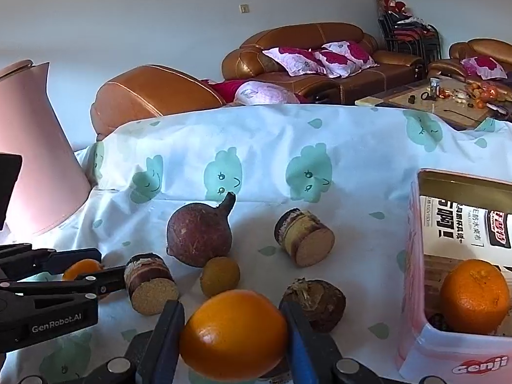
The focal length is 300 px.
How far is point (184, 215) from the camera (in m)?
0.21
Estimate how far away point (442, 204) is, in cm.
20.5
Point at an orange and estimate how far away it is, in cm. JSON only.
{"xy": [233, 338], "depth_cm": 9.4}
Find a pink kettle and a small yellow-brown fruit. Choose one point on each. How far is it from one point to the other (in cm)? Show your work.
Pink kettle: at (7, 113), depth ≈ 26.1 cm
Small yellow-brown fruit: at (220, 276), depth ≈ 19.6 cm
Difference in the image plane ≈ 30.5 cm
Depth difference = 26.1 − 19.6 = 6.5 cm
Distance = √(difference in the image plane² + depth difference²) = √(30.5² + 6.5²) = 31.2 cm
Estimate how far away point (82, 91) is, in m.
1.87
